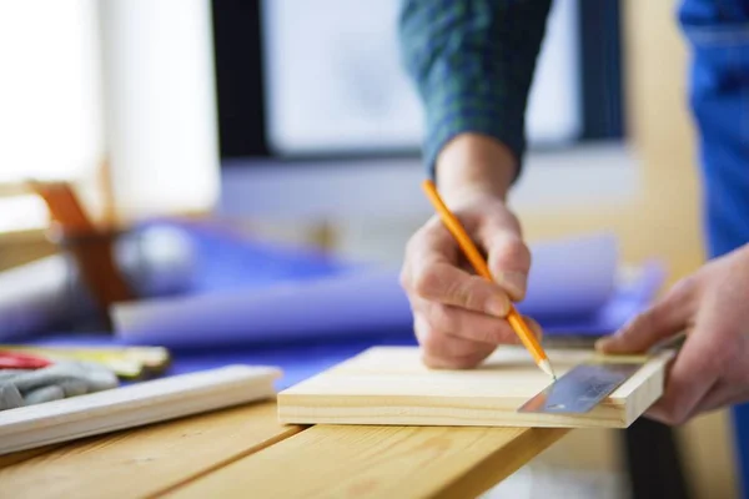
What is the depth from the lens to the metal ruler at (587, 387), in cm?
110.4
